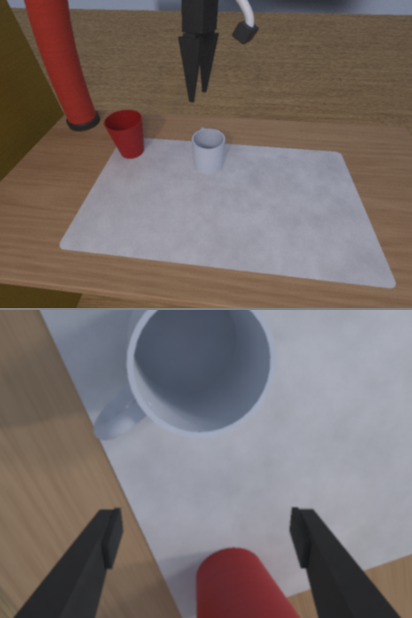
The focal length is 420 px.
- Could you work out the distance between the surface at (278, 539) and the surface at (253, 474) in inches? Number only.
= 2.8
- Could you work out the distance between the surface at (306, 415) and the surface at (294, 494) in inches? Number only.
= 2.7
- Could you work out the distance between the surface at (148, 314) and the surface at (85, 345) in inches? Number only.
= 3.6
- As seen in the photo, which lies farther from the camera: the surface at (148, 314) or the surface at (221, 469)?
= surface at (221, 469)
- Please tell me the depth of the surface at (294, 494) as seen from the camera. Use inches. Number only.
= 13.5
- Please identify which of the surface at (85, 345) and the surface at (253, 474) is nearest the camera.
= surface at (85, 345)
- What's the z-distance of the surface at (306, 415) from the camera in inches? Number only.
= 12.4
